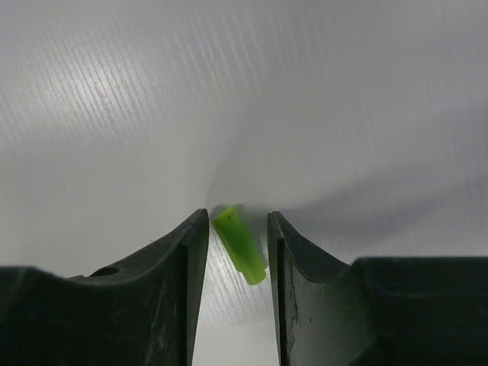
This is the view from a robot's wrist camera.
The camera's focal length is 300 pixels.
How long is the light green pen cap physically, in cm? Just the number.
4.2
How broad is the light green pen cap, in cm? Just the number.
1.4
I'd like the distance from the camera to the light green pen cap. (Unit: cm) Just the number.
15.2
